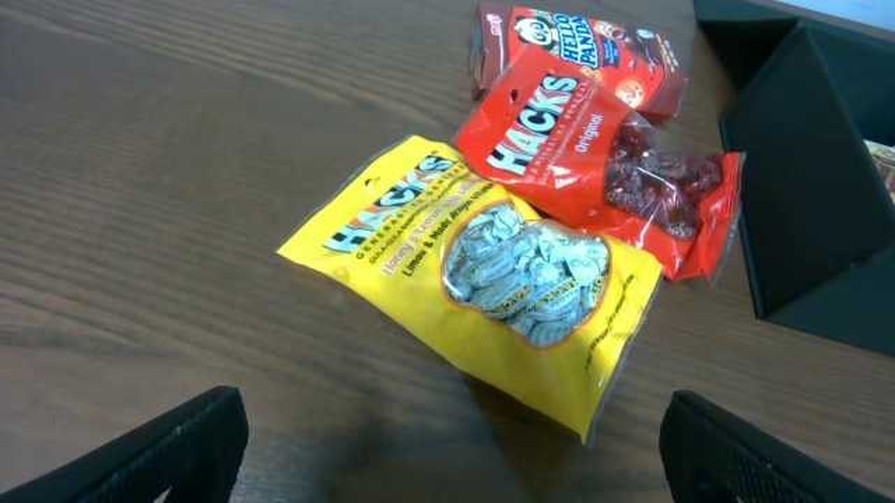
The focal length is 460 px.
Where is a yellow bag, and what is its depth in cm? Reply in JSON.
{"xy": [520, 294], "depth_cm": 18.8}
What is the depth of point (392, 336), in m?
0.210
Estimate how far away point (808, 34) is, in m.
0.276
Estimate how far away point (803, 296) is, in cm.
22.3
